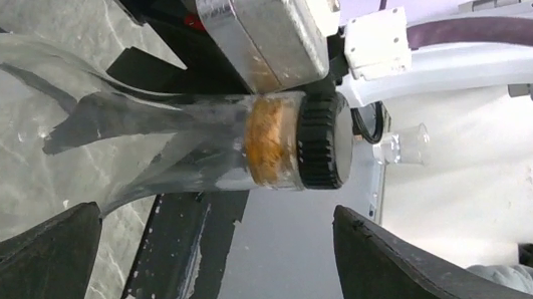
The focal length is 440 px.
**Question:** If the black cap at (322, 141) were turned to face the wine bottle at (141, 134), would it be facing to the right or left in the photo? Return JSON.
**Answer:** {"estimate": "left"}

**Question:** Suppose the wine bottle at (141, 134) leans over sideways onto the black cap at (322, 141). Which side of the wine bottle at (141, 134) should be propped, left or right, camera's view? Return JSON.
**Answer:** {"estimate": "right"}

